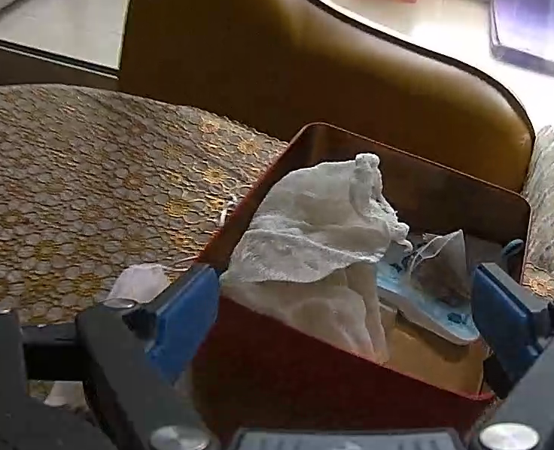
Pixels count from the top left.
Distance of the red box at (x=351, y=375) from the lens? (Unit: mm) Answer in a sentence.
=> From the lens, the red box at (x=351, y=375) is about 286 mm away.
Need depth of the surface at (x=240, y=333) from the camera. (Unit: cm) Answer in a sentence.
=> The z-distance from the camera to the surface at (x=240, y=333) is 30.8 cm.
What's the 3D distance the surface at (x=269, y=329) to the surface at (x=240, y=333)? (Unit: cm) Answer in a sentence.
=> The 3D distance between the surface at (x=269, y=329) and the surface at (x=240, y=333) comes to 2.3 cm.
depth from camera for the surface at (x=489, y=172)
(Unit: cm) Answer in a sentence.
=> The range from the camera to the surface at (x=489, y=172) is 70.1 cm.
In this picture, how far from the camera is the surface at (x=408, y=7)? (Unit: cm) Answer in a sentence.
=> The range from the camera to the surface at (x=408, y=7) is 200.7 cm.
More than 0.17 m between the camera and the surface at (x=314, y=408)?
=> yes
